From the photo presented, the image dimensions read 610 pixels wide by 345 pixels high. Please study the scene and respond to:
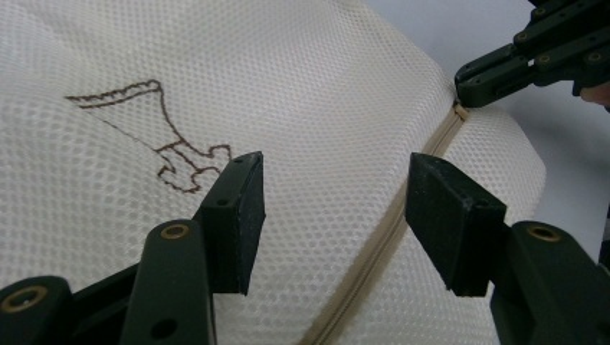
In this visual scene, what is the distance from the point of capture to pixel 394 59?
0.235m

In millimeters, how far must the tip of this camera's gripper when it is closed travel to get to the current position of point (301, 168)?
72

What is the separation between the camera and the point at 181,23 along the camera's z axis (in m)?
0.185

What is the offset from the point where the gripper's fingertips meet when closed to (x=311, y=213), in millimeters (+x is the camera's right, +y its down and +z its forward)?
(-7, 15, 51)

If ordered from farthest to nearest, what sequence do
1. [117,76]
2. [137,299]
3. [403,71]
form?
1. [403,71]
2. [117,76]
3. [137,299]

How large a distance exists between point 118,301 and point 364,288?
110 mm

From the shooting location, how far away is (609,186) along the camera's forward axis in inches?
10.27

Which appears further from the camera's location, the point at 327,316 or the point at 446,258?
the point at 327,316

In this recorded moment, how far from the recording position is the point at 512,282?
6.8cm

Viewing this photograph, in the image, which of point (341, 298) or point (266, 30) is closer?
point (341, 298)

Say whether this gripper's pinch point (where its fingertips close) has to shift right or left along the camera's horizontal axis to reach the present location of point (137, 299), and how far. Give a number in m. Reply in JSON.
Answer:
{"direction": "left", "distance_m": 0.039}

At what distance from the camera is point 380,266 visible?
0.154m

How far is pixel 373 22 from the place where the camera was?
0.244m

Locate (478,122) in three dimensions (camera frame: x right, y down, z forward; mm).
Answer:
(127, -36, 225)

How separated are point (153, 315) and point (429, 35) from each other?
30.4 cm

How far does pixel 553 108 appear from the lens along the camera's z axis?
0.928ft

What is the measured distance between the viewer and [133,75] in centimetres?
17.3

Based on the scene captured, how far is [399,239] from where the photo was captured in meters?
0.164

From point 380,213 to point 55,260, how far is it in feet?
0.457

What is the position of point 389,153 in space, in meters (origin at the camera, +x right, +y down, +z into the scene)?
(0.053, -0.012, 0.194)

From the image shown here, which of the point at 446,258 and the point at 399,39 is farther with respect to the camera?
the point at 399,39

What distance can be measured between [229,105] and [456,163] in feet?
0.494

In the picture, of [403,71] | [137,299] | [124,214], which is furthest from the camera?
[403,71]

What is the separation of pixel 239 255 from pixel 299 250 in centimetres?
7.7

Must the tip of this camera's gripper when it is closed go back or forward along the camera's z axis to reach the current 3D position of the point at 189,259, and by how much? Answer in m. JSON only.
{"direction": "back", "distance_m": 0.051}

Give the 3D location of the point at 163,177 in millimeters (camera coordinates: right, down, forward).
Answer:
(-64, 3, 142)

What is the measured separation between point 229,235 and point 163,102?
0.417 feet
